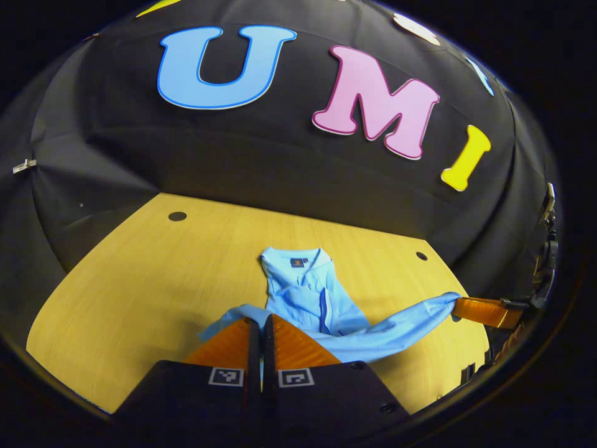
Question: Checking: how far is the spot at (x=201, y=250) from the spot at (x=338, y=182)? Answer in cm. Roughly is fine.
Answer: roughly 42 cm

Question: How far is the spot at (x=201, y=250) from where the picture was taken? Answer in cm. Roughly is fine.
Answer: Approximately 41 cm.

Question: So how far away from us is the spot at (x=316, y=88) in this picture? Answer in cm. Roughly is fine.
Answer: I'd say 37 cm.

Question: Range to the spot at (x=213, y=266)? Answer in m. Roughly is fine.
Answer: The camera is 0.38 m from the spot at (x=213, y=266).

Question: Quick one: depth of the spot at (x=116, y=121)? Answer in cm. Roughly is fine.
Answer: Close to 31 cm.

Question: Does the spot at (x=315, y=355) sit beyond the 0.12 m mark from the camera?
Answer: Nope.

